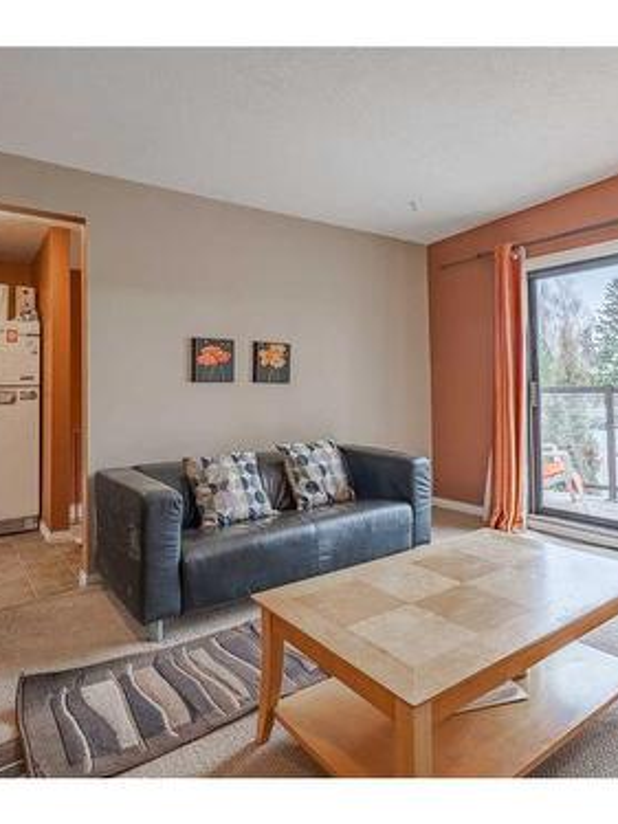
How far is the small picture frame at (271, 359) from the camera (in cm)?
359.6
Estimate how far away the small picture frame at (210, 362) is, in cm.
331.8
